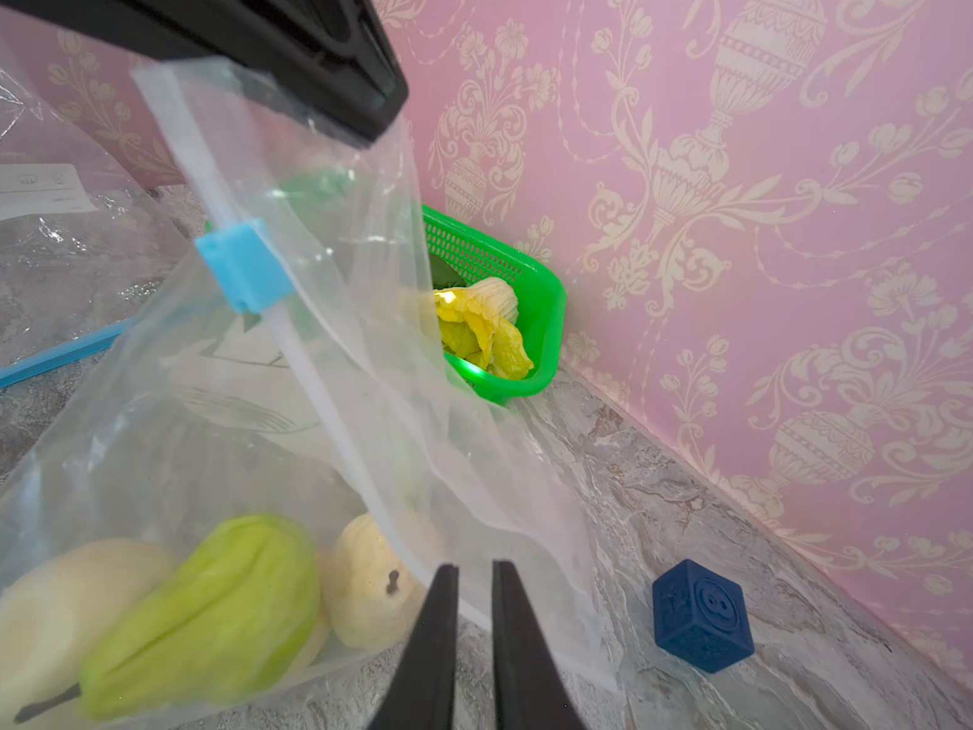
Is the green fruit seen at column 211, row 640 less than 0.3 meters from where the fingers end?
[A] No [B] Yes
B
